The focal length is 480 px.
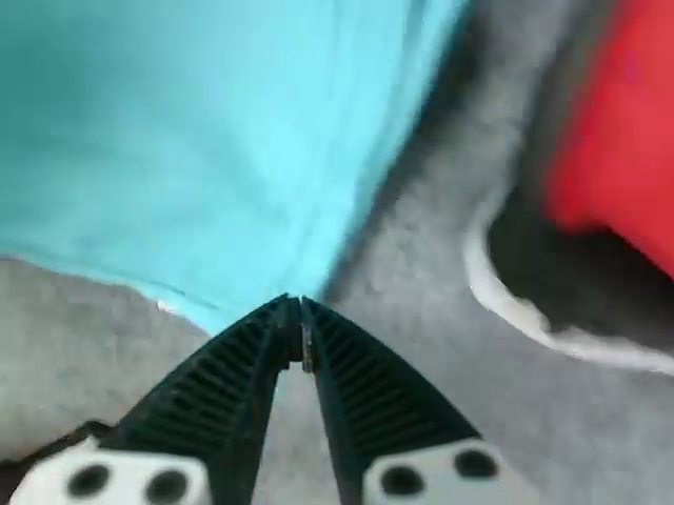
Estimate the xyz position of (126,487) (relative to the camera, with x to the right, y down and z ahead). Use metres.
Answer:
(-0.030, 0.036, 0.072)

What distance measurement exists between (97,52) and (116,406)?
0.15m

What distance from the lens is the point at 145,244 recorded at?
0.18 metres

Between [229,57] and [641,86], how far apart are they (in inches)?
4.41

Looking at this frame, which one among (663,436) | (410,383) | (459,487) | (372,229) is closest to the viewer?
(459,487)

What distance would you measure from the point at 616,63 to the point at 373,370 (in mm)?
75

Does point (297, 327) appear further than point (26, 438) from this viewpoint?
No

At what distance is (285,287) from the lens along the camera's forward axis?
18.1 centimetres

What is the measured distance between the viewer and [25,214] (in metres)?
0.18

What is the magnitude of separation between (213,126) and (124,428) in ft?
0.34

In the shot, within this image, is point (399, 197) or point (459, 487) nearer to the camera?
point (459, 487)

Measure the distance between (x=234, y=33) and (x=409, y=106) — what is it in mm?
58

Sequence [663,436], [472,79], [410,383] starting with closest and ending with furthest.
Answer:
[410,383], [472,79], [663,436]

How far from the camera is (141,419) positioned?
87mm

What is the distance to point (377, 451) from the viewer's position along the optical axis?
0.270ft

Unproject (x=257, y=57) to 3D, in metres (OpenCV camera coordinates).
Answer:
(-0.023, -0.058, 0.148)

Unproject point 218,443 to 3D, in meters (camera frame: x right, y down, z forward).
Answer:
(-0.020, 0.034, 0.084)

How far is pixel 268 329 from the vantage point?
0.12m

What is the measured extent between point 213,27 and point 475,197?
10.0 centimetres

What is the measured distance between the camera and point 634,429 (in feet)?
0.70

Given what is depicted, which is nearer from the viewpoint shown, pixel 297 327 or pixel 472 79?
pixel 297 327

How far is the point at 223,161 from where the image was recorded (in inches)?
6.45

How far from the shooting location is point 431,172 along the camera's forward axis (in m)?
0.16
